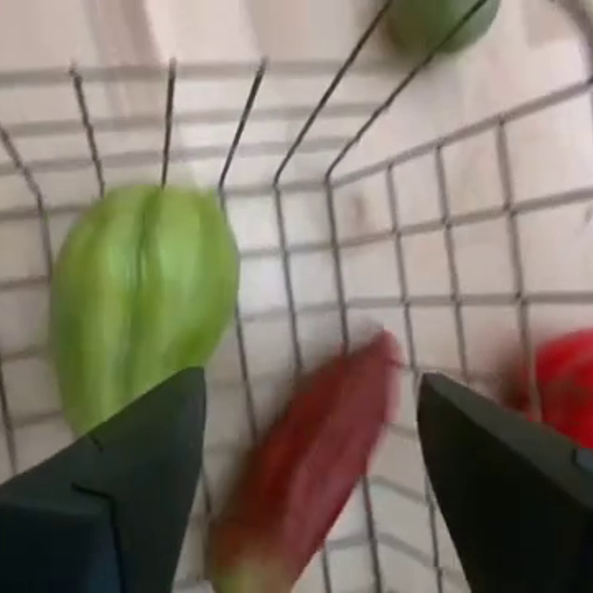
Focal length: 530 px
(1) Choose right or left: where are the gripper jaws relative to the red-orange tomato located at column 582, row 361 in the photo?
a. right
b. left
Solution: b
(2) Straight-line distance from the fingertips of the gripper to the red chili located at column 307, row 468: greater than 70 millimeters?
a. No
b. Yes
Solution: b
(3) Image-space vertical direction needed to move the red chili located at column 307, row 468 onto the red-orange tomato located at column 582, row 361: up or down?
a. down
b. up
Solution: b
